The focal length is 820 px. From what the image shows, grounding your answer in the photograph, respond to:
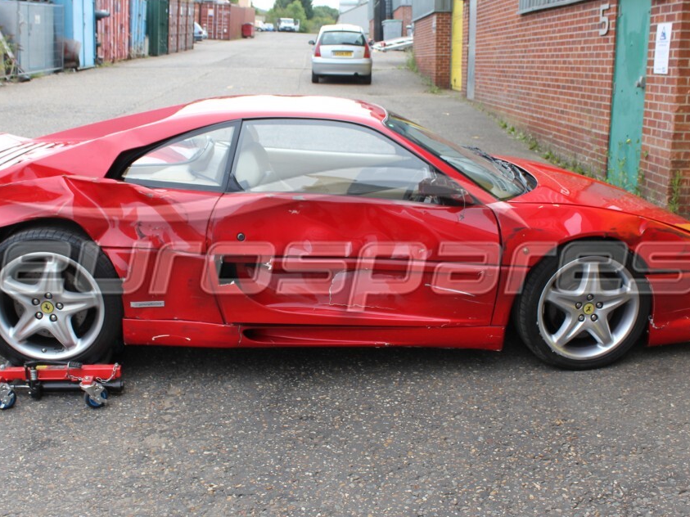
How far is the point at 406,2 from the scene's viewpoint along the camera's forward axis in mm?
43496

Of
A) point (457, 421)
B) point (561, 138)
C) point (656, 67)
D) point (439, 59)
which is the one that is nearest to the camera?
point (457, 421)

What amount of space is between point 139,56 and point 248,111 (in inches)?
1170

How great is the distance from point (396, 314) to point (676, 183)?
4415 mm

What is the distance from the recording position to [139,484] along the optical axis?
324 centimetres

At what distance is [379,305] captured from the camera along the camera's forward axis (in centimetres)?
411

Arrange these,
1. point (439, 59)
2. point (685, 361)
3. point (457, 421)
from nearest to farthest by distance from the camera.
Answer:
1. point (457, 421)
2. point (685, 361)
3. point (439, 59)

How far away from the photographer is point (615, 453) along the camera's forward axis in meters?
3.49

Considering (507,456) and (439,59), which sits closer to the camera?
(507,456)

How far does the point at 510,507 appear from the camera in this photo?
310 centimetres

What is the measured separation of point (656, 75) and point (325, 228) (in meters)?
4.95

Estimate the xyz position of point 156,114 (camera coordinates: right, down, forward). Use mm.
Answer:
(-1032, -787, 4512)

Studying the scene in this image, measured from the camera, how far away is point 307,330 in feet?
13.6

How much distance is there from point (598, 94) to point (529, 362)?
18.8 ft

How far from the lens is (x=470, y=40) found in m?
18.0

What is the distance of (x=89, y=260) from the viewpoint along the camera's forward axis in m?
3.97

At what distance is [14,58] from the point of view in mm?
20907

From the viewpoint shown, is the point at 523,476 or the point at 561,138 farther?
the point at 561,138

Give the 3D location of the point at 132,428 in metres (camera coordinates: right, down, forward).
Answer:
(-0.96, 0.77, 3.69)

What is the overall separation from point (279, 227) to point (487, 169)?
1.26m

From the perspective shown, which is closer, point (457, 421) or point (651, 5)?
point (457, 421)

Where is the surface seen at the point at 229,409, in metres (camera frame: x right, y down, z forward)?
(-0.55, 0.72, 3.89)

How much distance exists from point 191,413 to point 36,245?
3.66 feet
